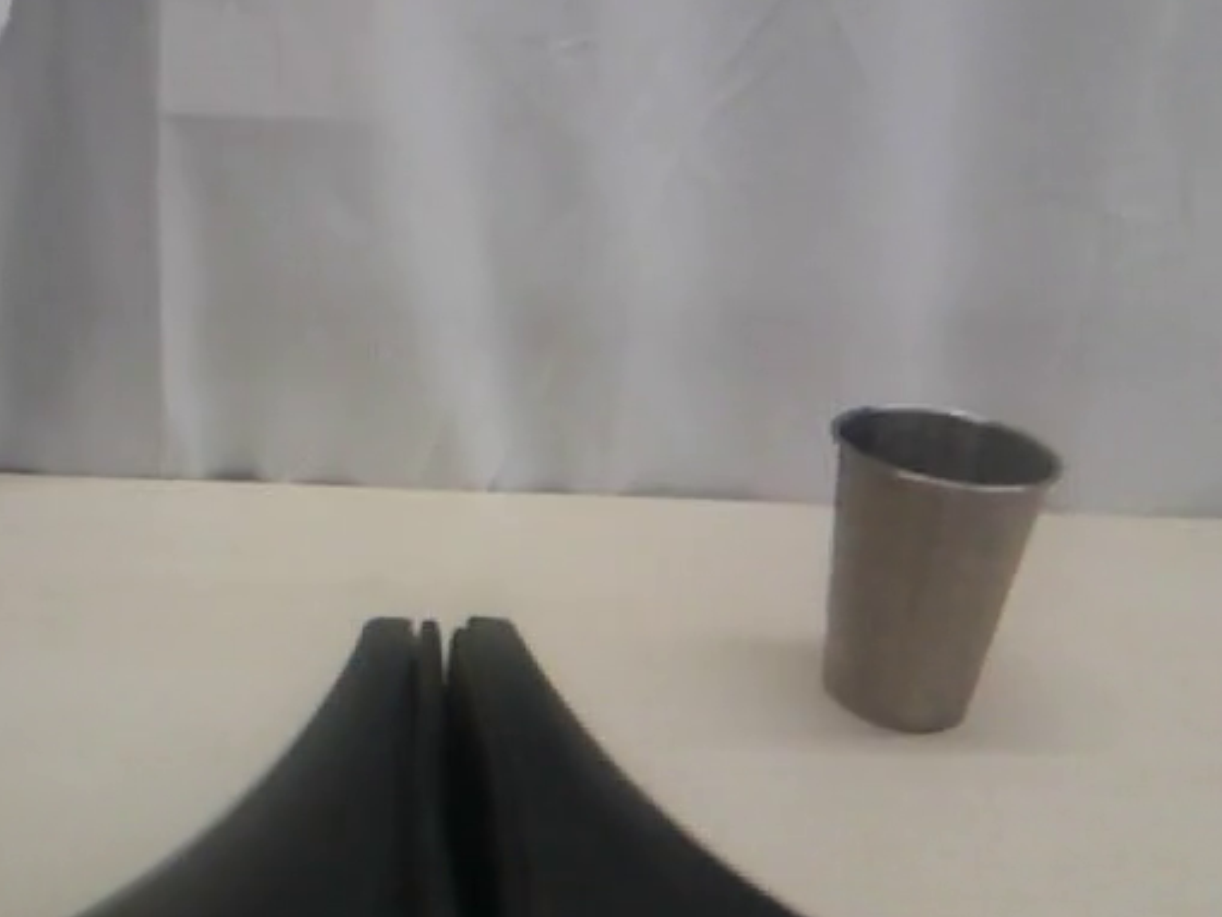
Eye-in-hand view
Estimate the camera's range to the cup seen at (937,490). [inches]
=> Approx. 17.8 inches.
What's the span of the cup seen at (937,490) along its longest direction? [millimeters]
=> Approx. 137 millimeters.
